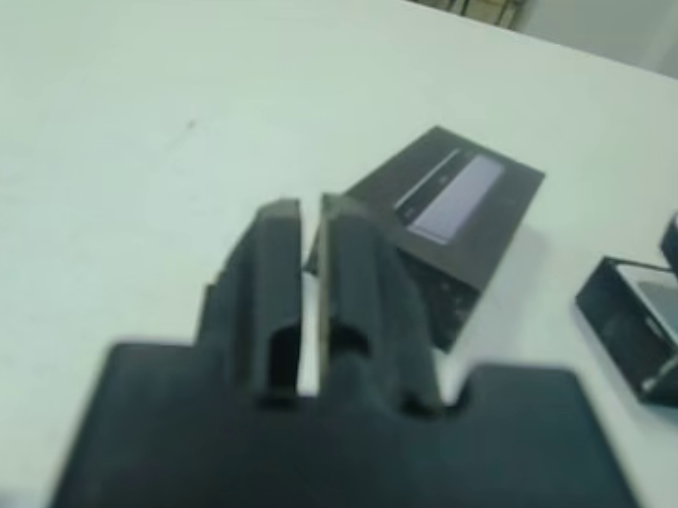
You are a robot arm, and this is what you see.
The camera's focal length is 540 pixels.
So how far away from us is the surface at (132, 215) in this picture? (in inches) Tell me briefly.
Answer:
The range from the camera to the surface at (132, 215) is 7.2 inches.
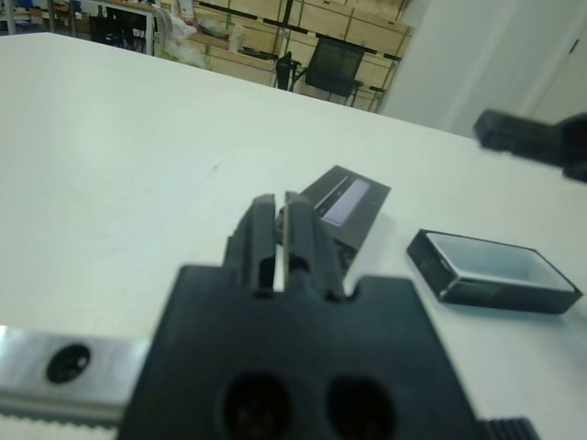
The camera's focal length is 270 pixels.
So how far away from us is the lid near (343, 205) in this picture? (in inches) Tell me briefly.
Answer:
The range from the camera to the lid near (343, 205) is 7.6 inches.
